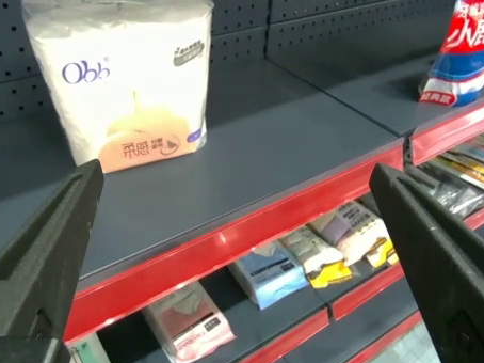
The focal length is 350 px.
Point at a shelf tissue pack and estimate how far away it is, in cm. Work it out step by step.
Position in the image: (122, 41)
Edges: (46, 82), (207, 82)
Size in pixels = 207 - 46 = 161 px
Real size ≈ 15.7 cm
Distance from the camera = focal length · real size / size in pixels = 350 · 15.7 / 161 = 34.1 cm
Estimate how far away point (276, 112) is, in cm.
49.7
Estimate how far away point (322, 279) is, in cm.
76.6
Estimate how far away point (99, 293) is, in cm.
31.2
